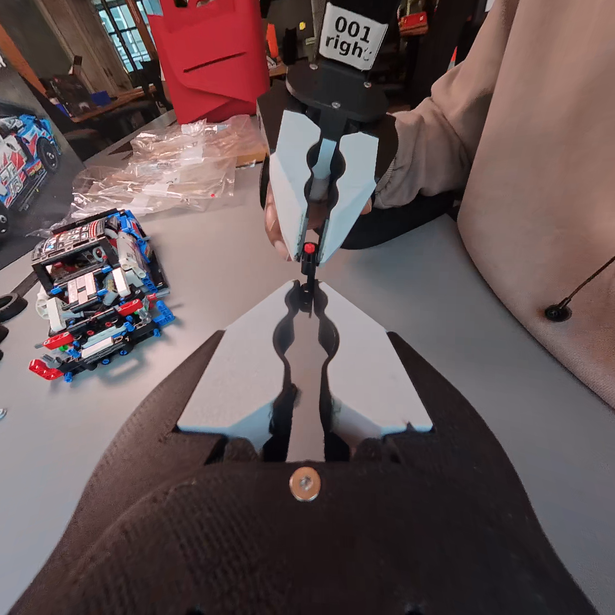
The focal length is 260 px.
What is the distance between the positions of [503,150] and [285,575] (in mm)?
307

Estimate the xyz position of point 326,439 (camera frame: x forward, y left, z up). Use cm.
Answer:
(16.8, -1.3, -8.6)

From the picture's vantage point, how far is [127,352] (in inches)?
9.76

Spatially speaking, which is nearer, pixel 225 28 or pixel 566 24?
pixel 566 24

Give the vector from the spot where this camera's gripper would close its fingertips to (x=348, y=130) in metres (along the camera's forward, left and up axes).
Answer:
(0.025, -0.028, 0.108)

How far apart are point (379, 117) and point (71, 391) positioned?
0.334 m

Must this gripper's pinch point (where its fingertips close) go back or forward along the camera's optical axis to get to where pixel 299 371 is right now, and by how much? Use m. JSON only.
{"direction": "forward", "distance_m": 0.055}

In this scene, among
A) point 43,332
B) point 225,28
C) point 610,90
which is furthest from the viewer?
point 225,28

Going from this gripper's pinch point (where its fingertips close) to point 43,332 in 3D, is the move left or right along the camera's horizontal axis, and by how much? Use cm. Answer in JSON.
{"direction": "left", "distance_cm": 30.2}

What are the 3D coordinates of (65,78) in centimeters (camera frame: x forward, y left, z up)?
(215.1, 201.4, 190.8)

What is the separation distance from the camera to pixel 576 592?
0.041m

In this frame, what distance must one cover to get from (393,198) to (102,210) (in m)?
0.494

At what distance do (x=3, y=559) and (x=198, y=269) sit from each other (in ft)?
0.888

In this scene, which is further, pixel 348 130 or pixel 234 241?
pixel 234 241

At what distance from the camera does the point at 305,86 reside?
6.69 inches

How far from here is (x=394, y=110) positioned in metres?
2.801

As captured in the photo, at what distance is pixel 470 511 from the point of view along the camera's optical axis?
4.7 centimetres

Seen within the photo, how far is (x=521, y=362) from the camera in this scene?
0.598 ft

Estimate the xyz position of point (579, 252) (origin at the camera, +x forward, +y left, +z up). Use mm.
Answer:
(171, -180, 36)

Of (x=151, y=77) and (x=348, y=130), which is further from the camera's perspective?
(x=151, y=77)

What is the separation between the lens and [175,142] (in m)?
0.471

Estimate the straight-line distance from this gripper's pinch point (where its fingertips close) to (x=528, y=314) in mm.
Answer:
177

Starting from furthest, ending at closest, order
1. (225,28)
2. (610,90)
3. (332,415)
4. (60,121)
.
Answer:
1. (60,121)
2. (225,28)
3. (610,90)
4. (332,415)

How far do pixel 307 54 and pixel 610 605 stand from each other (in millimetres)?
6871

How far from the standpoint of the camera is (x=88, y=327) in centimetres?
24.1

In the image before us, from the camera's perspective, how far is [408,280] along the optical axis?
0.257 metres

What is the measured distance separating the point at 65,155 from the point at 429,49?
125.1 centimetres
